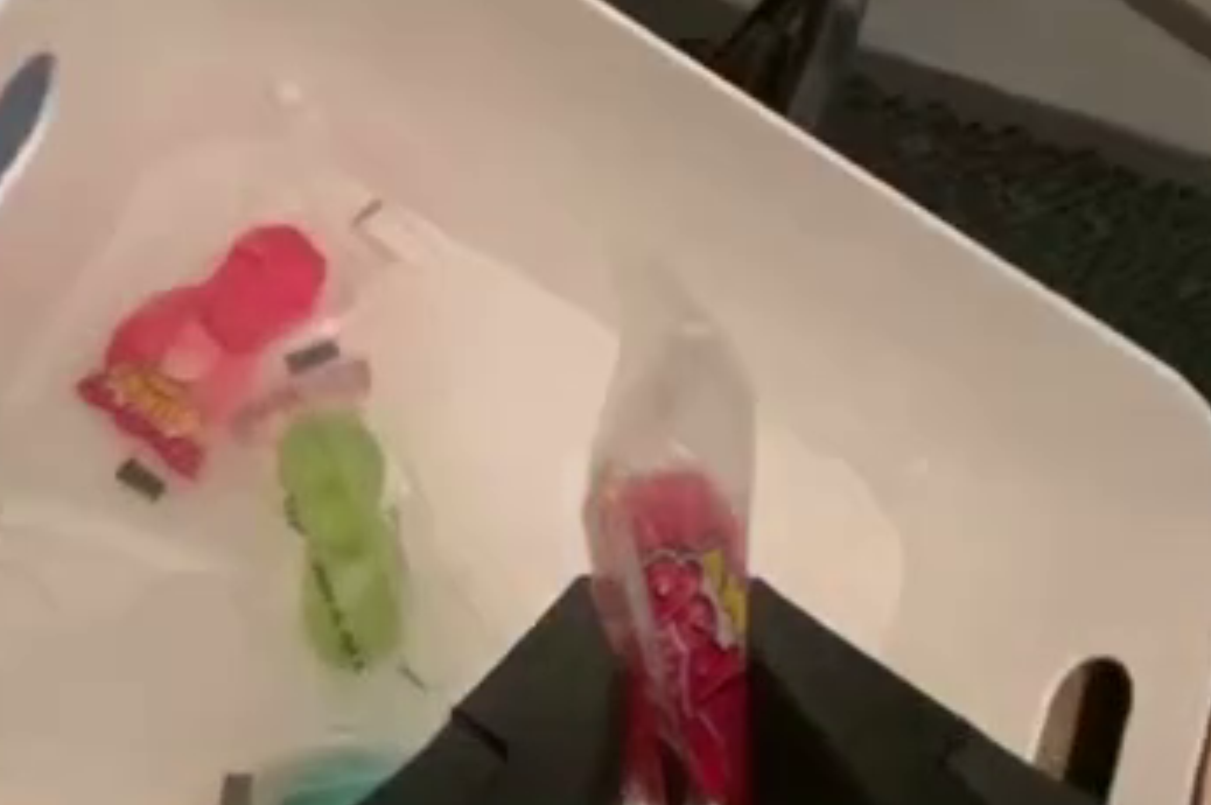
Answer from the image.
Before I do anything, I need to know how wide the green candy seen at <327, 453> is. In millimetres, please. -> approximately 16 millimetres
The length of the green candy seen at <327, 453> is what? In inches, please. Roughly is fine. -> approximately 2 inches
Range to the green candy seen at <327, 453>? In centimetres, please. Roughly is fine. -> approximately 21 centimetres
